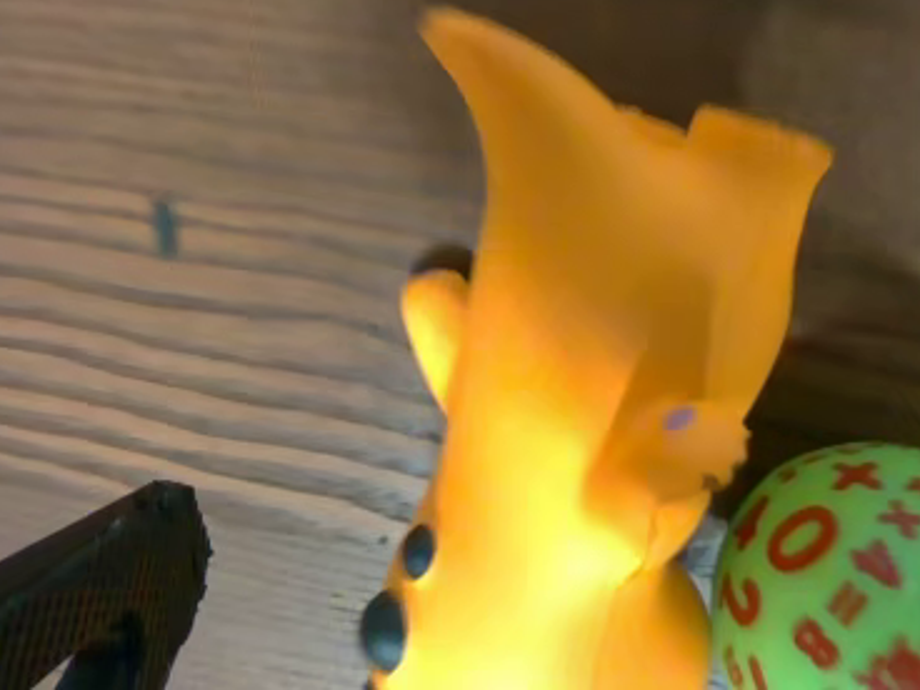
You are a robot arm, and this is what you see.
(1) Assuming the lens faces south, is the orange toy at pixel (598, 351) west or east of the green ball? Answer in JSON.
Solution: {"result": "east"}
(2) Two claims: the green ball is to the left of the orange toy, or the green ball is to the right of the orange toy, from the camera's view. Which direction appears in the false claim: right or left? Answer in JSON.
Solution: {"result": "left"}
